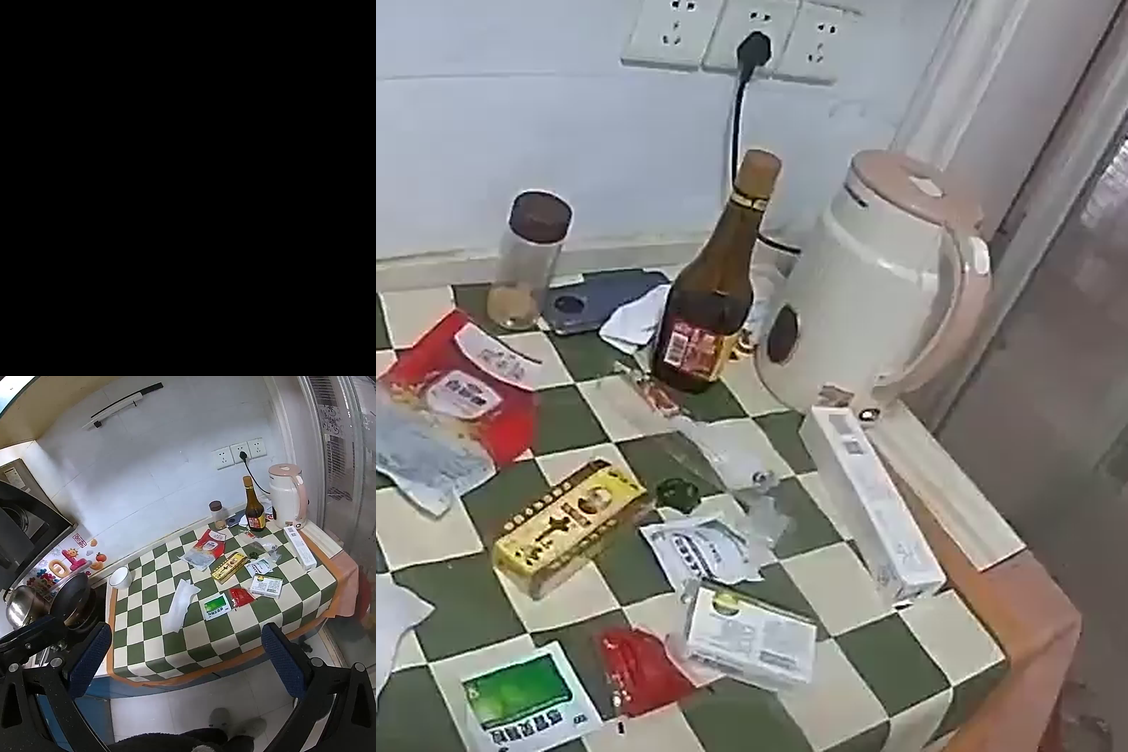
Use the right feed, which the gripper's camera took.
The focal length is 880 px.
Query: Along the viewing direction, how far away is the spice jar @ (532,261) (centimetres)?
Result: 80 cm
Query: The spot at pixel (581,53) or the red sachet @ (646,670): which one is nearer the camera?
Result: the red sachet @ (646,670)
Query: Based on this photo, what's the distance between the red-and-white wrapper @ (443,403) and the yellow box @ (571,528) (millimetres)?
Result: 175 mm
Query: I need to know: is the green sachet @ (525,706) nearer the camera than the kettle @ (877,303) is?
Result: yep
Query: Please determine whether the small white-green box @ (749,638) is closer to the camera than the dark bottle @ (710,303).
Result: yep
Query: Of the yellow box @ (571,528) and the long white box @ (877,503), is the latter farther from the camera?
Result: yep
